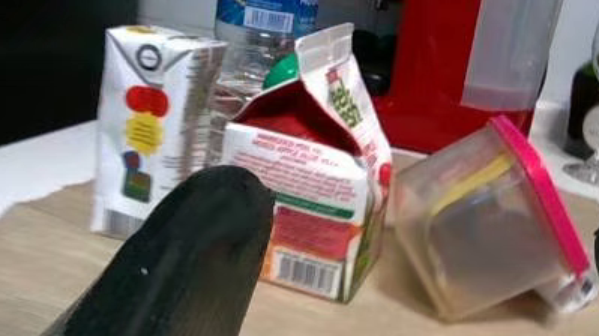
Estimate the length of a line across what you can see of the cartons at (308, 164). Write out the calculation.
Physical size ~ 9.6 cm
Edges: (282, 81), (352, 298)
Size in pixels = sqrt((352 - 282)**2 + (298 - 81)**2) = 228 px
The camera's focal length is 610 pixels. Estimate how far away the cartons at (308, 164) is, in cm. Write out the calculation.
Distance from the camera = focal length * physical size / size in pixels = 610 * 9.6 / 228 = 25.7 cm
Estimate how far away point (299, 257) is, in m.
0.255
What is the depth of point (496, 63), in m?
0.515
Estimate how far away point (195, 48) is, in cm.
25.4
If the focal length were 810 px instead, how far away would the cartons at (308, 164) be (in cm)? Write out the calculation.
Distance from the camera = focal length * physical size / size in pixels = 810 * 9.6 / 228 = 34.1 cm
